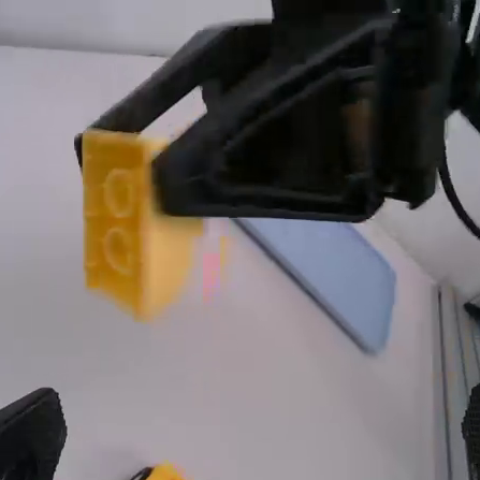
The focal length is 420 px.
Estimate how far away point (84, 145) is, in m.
0.104
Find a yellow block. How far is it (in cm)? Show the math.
Location: (139, 247)
Endpoints: (141, 138), (145, 319)
Size in the image = √((145 - 141)² + (319 - 138)²) = 181 px
True size ≈ 4.3 cm
Depth = focal length × true size / size in the image = 420 × 4.3 / 181 = 10.0 cm
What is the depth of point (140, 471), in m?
0.262
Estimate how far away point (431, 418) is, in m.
0.544
